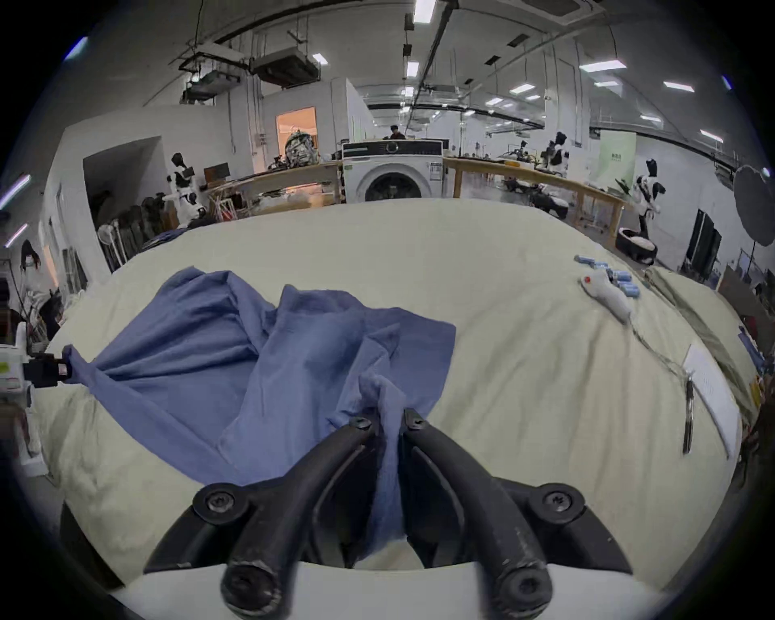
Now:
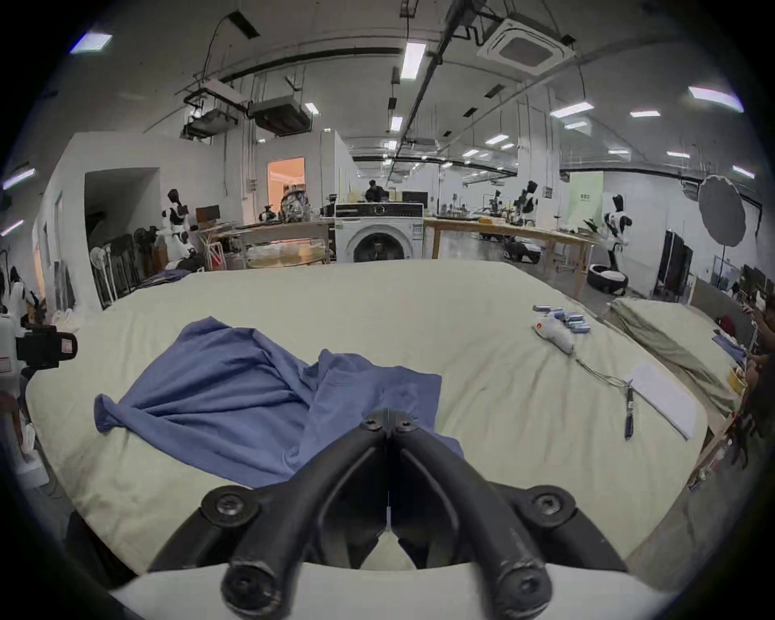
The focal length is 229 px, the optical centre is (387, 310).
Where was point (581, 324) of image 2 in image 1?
[630, 286]
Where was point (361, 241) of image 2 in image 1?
[373, 182]
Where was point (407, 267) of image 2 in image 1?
[424, 205]
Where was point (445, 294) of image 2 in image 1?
[467, 233]
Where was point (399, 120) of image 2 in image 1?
[415, 66]
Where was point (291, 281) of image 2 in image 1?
[288, 223]
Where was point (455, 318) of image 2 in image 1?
[480, 259]
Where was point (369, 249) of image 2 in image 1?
[384, 192]
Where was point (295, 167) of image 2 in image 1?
[305, 118]
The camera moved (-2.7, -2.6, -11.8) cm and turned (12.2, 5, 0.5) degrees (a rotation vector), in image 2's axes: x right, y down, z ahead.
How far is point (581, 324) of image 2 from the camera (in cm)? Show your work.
In image 1: (630, 286)
Lens distortion: too large to triangulate
Estimated depth: about 47.1 cm
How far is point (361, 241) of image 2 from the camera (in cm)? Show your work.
In image 1: (373, 182)
Lens distortion: too large to triangulate
Estimated depth: about 148.0 cm
